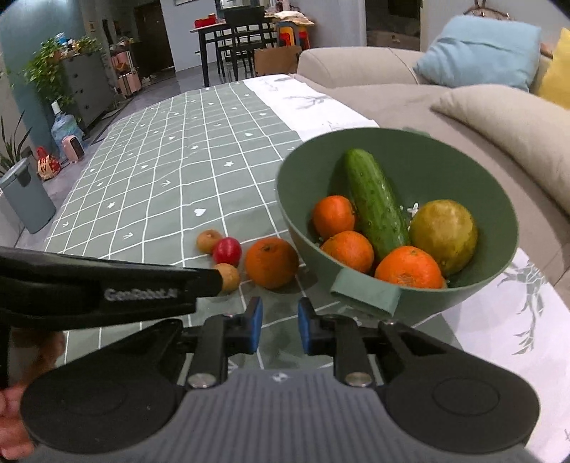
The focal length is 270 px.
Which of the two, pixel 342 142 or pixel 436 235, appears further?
pixel 342 142

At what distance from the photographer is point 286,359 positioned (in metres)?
0.18

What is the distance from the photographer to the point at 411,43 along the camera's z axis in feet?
7.85

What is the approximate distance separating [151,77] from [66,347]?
5.62m

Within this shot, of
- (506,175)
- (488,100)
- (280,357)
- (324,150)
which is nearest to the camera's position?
(280,357)

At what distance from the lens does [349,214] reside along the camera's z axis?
226mm

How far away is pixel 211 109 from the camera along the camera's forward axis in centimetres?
59.0

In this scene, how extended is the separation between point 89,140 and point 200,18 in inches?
117.60

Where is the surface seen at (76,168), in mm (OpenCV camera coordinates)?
(-1625, -569, 1590)

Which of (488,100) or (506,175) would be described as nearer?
(506,175)

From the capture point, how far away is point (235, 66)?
2460mm

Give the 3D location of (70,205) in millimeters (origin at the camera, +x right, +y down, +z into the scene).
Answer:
(-389, -64, 374)

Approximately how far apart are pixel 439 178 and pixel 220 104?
57.0 cm

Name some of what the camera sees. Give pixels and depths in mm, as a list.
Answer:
- yellow-green citrus (444, 237): 178 mm
- cucumber (376, 203): 211 mm
- green bowl (310, 228): 239 mm

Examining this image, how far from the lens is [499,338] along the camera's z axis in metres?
0.16

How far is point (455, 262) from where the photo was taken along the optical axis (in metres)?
0.18

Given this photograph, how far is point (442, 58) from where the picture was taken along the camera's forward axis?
62.5 centimetres

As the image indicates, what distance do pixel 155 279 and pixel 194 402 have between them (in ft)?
0.16
